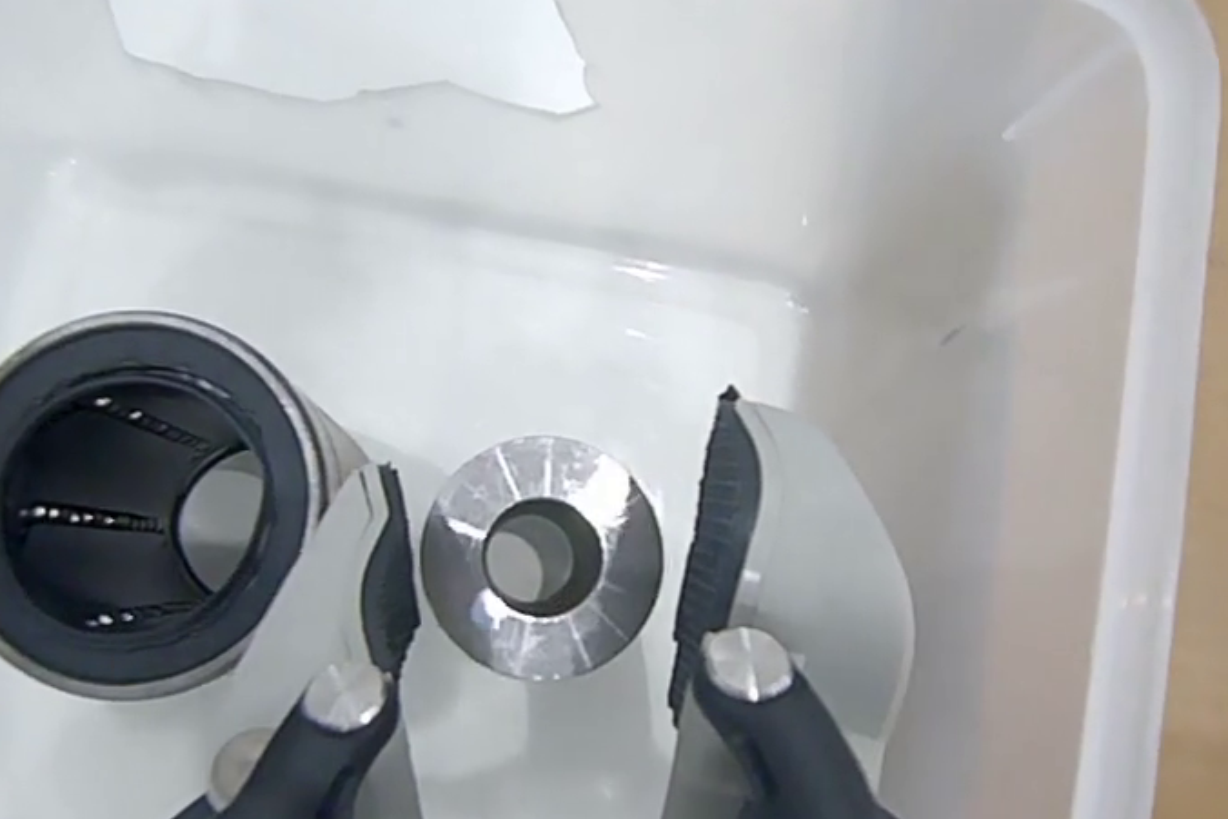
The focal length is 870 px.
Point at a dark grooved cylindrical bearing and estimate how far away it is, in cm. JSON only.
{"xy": [137, 485], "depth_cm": 14.5}
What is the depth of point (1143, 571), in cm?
9.6
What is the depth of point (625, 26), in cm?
12.4
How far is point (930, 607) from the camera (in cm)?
13.2
